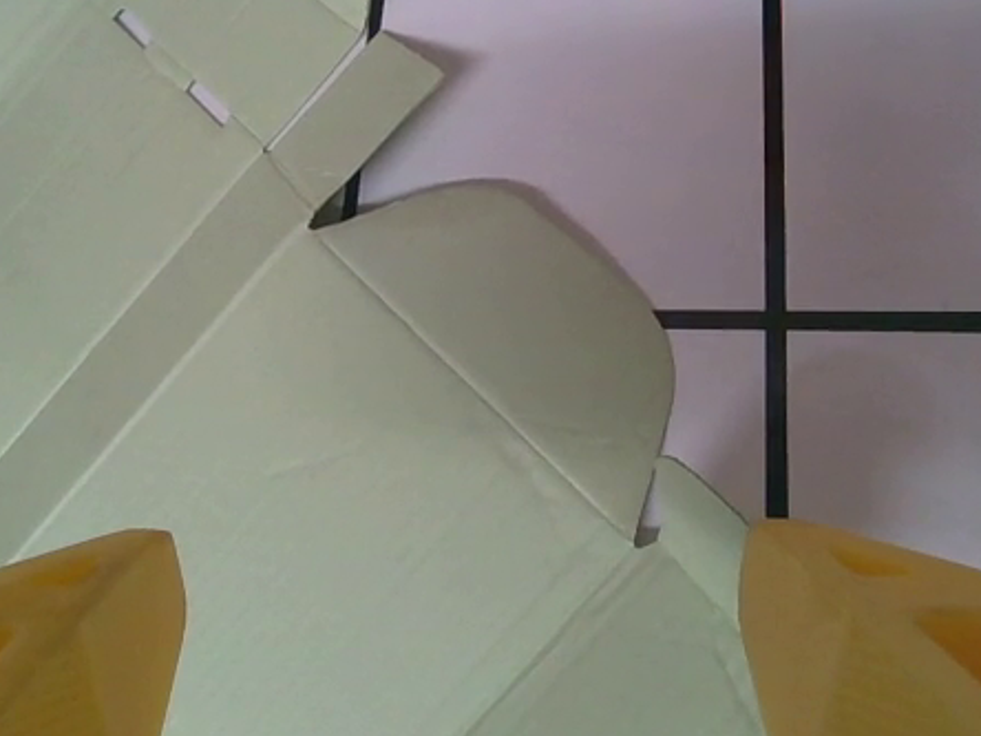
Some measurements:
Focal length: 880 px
Compute the distance from the fingertips to the box @ (x=286, y=418).
Answer: 12.1 cm.
